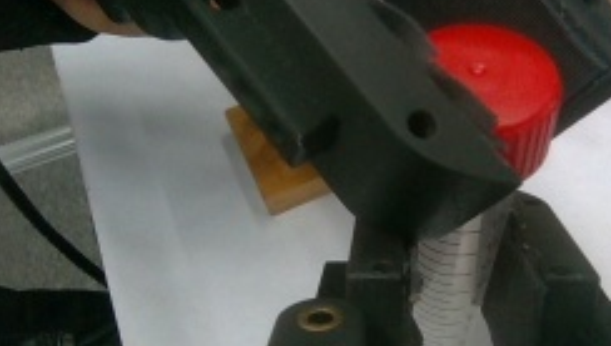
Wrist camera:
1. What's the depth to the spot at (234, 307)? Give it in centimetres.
Somewhere near 24.0 cm.
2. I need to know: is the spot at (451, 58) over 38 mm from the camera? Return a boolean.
True
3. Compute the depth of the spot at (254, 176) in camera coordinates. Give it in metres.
About 0.269 m from the camera.
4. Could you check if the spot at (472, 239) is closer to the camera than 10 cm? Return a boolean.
True
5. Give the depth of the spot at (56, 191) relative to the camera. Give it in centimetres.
The depth is 120.2 cm.
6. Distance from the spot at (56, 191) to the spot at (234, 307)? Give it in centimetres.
Somewhere around 107.1 cm.
